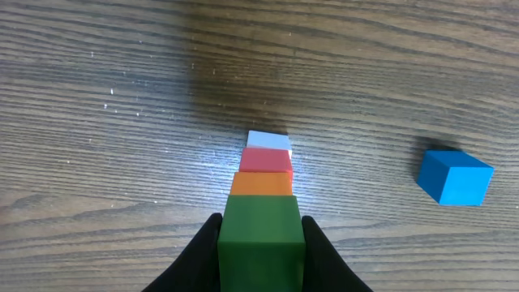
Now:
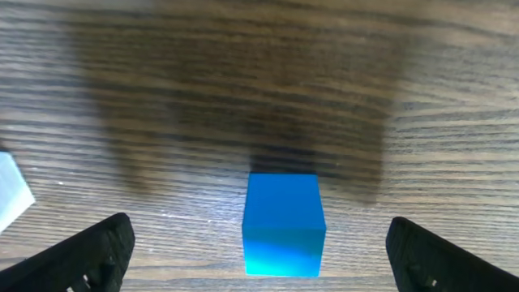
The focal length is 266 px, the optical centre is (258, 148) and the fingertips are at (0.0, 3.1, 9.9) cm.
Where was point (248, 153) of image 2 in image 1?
[429, 137]
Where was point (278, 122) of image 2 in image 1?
[450, 118]
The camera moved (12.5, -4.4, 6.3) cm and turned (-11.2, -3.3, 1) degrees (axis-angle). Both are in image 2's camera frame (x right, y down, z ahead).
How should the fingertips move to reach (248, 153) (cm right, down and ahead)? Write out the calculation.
Match in image 1: (429, 137)
Lens distortion: small
Without the rotation = (429, 137) rotated by (11.2, 3.3, -1) degrees = (456, 79)
Disparity in x = 456 − 248 = 208 px
Pixels from centre = 456 − 258 = 198 px
Depth = (focal length × move right − pixels from centre × move ahead) ÷ disparity = (266 × 12.5 − 198 × 6.3) ÷ 208 = (3325 − 1247.4) ÷ 208 = 2077.6 ÷ 208 = 10.0 cm
Right of the camera = (x − centre x) × depth ÷ focal length = (248 − 258) × 10.0 ÷ 266 = -0.4 cm
Down from the camera = (y − centre y) × depth ÷ focal length = (153 − 148) × 10.0 ÷ 266 = 0.2 cm
Offset = (right, down, depth) − fingertips = (-0.4, 0.2, 10.0) − (0.0, 3.1, 9.9) = (-0.4, -2.9, 0.1) cm
Is that point where the fingertips would close? no
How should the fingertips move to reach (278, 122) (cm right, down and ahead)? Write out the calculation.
Match in image 1: (450, 118)
Lens distortion: small
Without the rotation = (450, 118) rotated by (11.2, 3.3, -1) degrees = (483, 57)
Disparity in x = 483 − 278 = 205 px
Pixels from centre = 483 − 258 = 225 px
Depth = (focal length × move right − pixels from centre × move ahead) ÷ disparity = (266 × 12.5 − 225 × 6.3) ÷ 205 = (3325 − 1417.5) ÷ 205 = 1907.5 ÷ 205 = 9.3 cm
Right of the camera = (x − centre x) × depth ÷ focal length = (278 − 258) × 9.3 ÷ 266 = 0.7 cm
Down from the camera = (y − centre y) × depth ÷ focal length = (122 − 148) × 9.3 ÷ 266 = -0.9 cm
Offset = (right, down, depth) − fingertips = (0.7, -0.9, 9.3) − (0.0, 3.1, 9.9) = (0.7, -4.0, -0.6) cm
Is that point where the fingertips would close? no
